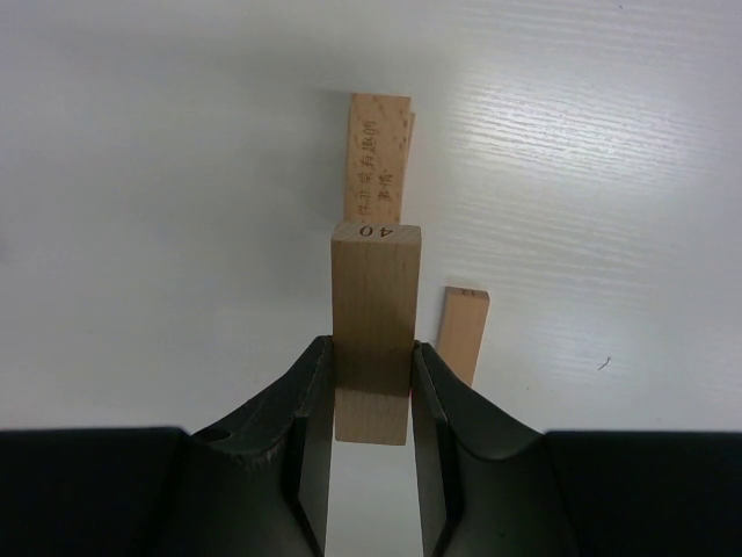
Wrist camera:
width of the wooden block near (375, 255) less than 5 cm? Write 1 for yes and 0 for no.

1

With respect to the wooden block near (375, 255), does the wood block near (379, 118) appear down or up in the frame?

up

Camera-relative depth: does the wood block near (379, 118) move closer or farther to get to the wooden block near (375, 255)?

closer

